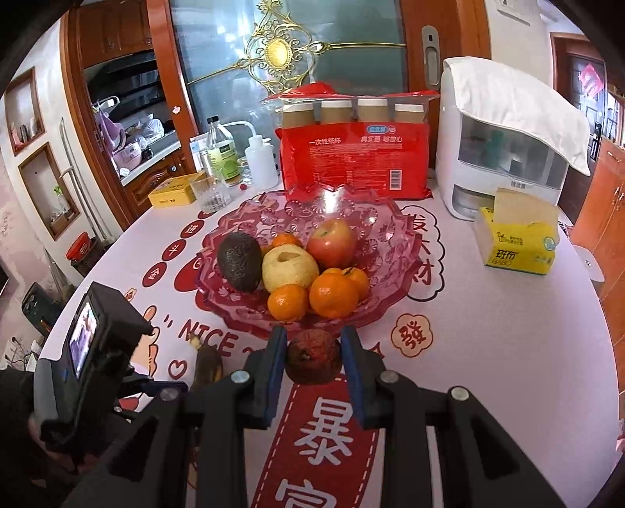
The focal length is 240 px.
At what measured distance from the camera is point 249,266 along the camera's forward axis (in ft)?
0.85

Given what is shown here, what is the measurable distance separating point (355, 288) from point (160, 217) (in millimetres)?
578

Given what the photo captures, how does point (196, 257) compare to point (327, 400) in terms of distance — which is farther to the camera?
point (196, 257)

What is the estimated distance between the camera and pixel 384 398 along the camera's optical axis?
70 millimetres

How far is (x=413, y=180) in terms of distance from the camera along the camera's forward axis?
39.8cm

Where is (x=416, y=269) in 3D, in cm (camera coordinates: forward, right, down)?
(22.4, 10.3, 0.0)

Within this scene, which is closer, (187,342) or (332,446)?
(332,446)

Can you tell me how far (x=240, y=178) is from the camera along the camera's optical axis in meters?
0.58

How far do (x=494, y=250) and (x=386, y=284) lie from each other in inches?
7.28

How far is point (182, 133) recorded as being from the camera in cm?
58.2

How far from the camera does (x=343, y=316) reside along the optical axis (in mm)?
211

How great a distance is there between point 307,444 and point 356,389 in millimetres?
160

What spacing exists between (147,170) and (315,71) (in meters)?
1.30

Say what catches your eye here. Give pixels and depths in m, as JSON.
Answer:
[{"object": "shrivelled dark-red fruit", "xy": [313, 355], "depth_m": 0.105}]

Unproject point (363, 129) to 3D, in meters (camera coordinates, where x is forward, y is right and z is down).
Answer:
(0.347, 0.085, -0.235)

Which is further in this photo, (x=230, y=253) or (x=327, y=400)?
(x=230, y=253)

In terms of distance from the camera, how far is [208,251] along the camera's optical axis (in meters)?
0.29

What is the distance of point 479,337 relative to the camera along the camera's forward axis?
224 mm
